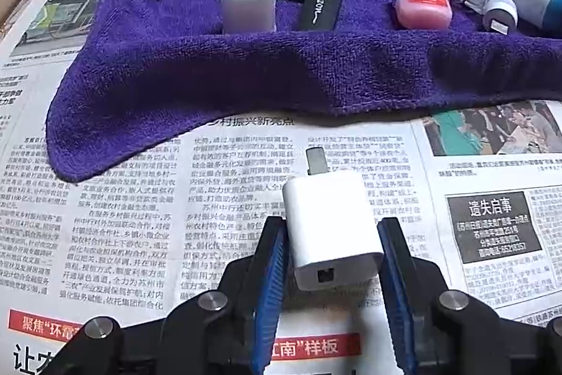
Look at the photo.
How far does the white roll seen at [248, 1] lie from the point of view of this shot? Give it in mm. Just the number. 174
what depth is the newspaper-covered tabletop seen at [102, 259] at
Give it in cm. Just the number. 11.9
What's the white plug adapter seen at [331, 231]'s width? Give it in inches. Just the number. 1.0
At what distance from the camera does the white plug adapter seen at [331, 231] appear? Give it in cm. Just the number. 10.4
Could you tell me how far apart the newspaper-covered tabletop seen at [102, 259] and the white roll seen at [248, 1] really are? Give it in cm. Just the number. 13.2
